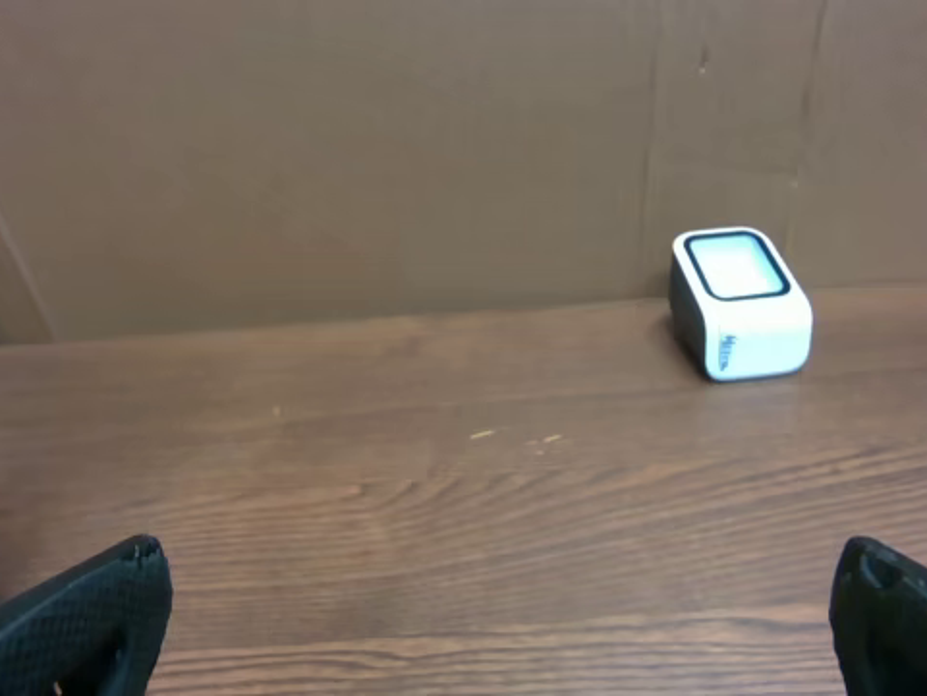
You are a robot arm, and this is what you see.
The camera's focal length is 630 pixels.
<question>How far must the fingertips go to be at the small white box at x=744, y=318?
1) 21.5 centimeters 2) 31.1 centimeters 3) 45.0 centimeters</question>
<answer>3</answer>
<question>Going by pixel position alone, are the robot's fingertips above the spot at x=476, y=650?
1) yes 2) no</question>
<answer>1</answer>
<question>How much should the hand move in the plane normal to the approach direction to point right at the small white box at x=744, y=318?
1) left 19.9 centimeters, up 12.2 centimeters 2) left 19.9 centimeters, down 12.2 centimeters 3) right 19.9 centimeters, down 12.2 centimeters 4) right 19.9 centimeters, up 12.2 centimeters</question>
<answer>3</answer>
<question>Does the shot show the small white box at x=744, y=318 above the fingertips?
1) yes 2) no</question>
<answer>1</answer>
